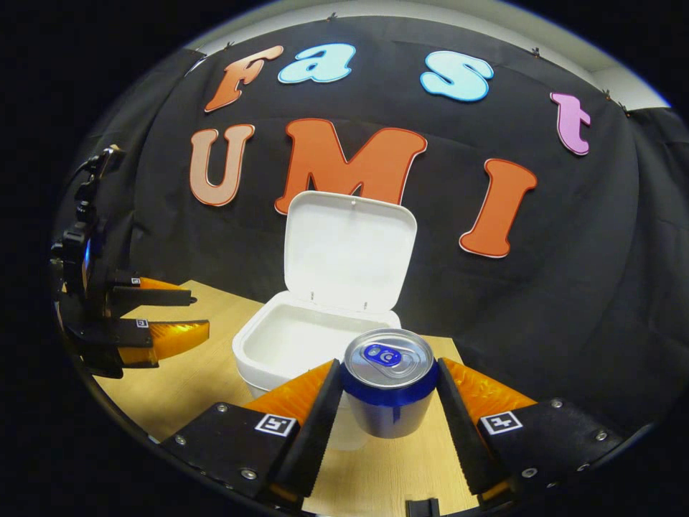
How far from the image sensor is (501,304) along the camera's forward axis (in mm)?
587

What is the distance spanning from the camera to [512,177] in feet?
1.358

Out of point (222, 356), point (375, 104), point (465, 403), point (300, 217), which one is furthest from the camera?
point (222, 356)

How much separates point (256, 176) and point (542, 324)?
0.990m

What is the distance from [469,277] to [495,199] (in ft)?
0.856

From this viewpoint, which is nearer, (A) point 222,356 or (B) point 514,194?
(B) point 514,194

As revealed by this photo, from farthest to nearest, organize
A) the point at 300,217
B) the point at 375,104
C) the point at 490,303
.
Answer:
the point at 490,303 > the point at 375,104 > the point at 300,217

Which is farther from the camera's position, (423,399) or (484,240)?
(484,240)

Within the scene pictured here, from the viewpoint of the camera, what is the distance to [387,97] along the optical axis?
1.343 ft

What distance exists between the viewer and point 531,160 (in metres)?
0.378

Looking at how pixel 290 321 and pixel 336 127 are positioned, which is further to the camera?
pixel 336 127

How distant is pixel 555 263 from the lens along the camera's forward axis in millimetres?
456

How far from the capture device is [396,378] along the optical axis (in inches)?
4.32

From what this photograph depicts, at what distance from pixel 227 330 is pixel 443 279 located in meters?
0.678

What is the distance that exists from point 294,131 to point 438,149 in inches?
14.21

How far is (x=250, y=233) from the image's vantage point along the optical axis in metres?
0.674

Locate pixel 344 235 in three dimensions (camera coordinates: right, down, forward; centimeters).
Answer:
(0.0, -3.8, 33.9)

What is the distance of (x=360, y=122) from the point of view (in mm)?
454

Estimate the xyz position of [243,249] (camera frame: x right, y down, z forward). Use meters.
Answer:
(-0.338, -0.035, 0.710)

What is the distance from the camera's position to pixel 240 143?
53.9cm

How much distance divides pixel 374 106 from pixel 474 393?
1.964ft

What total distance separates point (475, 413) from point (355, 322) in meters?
0.303

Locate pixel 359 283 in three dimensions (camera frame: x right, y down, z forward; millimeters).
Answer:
(23, 45, 362)
